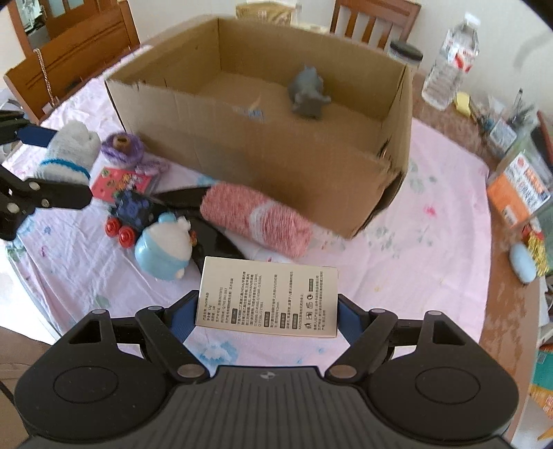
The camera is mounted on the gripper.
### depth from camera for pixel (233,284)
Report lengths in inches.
4.9 inches

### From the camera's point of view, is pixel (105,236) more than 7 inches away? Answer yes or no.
yes

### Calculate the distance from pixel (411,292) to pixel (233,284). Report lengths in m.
0.183 meters

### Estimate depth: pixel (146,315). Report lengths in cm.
8.4 centimeters

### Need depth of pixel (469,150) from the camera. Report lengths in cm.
32.9 centimeters

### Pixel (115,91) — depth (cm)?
19.5 centimeters

